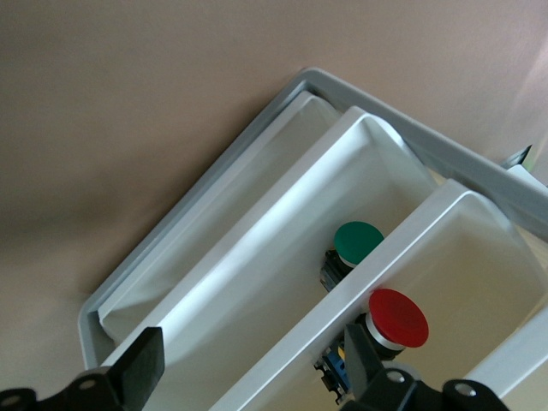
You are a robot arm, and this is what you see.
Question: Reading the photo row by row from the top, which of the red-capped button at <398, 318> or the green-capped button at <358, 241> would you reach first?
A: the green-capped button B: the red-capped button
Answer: A

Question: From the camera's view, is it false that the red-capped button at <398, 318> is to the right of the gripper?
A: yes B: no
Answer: B

